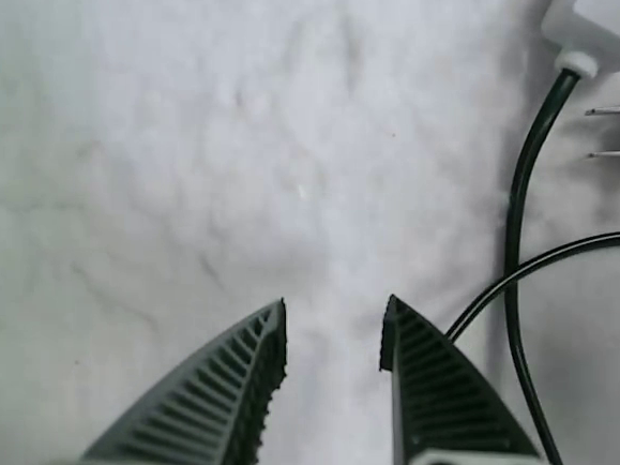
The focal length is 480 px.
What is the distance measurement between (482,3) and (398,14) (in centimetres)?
2.5

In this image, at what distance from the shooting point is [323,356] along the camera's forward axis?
6.17 inches

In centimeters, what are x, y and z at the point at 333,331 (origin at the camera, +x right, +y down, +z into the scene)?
(0.8, 3.2, 15.6)

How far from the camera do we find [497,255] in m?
0.151

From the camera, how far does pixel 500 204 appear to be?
150mm

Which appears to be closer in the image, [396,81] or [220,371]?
[220,371]

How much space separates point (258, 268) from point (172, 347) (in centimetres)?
3.9

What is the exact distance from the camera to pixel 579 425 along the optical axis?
0.152 meters

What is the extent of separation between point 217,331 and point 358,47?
10.1 cm

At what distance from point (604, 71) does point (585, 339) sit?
80 mm

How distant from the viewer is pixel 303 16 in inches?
5.94

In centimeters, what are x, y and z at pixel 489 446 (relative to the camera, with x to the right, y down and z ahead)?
(2.9, 3.5, 7.9)

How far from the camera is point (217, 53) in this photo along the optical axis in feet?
0.503

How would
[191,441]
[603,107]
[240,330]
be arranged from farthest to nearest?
[603,107]
[240,330]
[191,441]

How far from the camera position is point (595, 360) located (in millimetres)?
150

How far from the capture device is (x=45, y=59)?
0.158 meters

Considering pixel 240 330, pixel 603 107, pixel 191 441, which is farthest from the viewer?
pixel 603 107

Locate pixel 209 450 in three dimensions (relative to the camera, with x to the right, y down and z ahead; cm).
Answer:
(-1.7, 3.7, 8.2)

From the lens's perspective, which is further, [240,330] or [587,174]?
[587,174]

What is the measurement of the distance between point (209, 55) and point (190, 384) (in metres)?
0.104

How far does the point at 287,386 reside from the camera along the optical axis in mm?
158

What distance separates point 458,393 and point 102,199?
0.124 m

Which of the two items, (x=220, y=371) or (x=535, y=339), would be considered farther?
(x=535, y=339)
